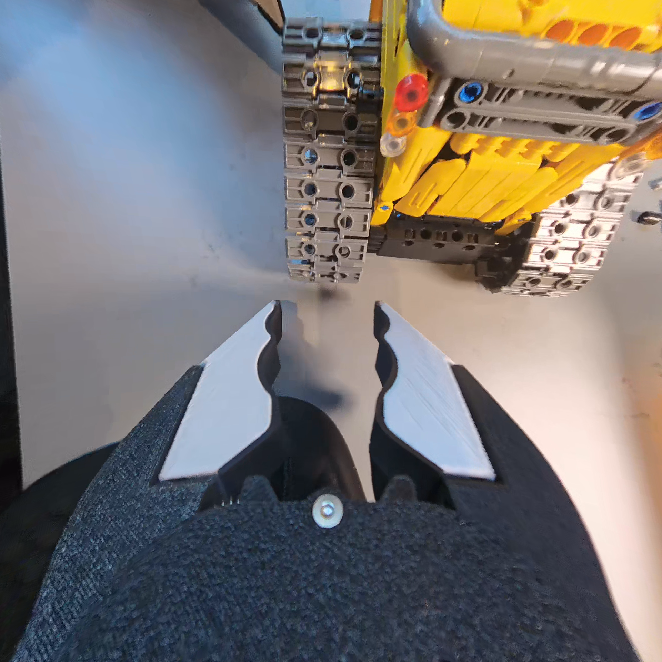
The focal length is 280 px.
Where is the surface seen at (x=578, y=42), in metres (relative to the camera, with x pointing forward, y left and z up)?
(0.064, -0.057, 0.067)

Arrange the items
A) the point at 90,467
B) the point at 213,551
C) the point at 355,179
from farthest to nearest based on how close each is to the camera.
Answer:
the point at 90,467, the point at 355,179, the point at 213,551

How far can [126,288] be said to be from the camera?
16.5cm

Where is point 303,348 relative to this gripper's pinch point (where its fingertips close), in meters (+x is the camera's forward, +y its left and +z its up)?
(0.014, 0.016, -0.025)

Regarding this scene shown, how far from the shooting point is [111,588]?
0.043 meters

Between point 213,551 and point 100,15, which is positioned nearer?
point 213,551

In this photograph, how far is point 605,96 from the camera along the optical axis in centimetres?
6.8

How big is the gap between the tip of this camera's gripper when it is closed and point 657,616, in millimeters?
258

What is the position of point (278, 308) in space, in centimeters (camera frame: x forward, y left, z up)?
(13.2, 2.5, 1.1)

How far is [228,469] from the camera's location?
62 millimetres

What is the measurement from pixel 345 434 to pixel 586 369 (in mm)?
155

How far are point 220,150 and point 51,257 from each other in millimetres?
120

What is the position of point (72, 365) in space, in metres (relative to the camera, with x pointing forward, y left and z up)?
(0.159, 0.148, -0.020)

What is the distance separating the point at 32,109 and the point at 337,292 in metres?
0.222

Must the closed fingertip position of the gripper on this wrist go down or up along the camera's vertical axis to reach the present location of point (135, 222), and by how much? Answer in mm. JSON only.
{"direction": "up", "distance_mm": 52}

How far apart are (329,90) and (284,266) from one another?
0.090 m

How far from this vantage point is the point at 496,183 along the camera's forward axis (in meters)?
0.100

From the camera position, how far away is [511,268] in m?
0.141

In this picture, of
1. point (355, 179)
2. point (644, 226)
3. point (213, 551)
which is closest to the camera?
point (213, 551)

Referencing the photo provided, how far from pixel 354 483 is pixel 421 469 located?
0.319 ft

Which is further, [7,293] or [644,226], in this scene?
[644,226]

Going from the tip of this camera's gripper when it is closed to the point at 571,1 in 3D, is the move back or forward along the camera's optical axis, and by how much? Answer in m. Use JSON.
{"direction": "back", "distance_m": 0.094}

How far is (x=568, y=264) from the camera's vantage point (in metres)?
0.133

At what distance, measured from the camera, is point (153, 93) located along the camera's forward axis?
0.586ft

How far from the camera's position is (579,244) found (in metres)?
0.130
